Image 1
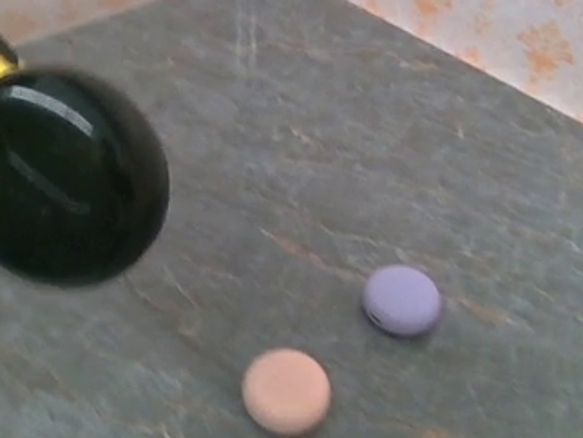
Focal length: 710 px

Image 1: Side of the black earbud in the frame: left.
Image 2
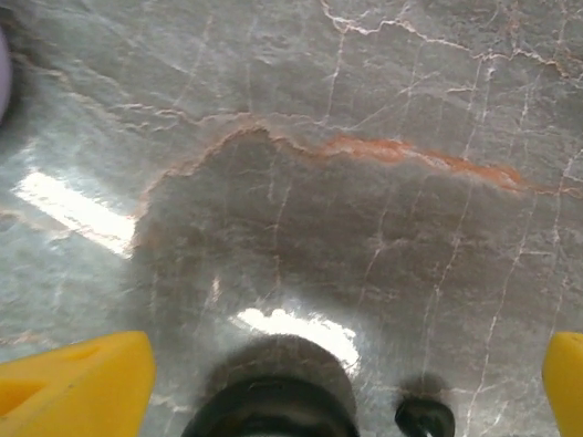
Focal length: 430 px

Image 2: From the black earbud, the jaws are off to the left as seen in the photo.
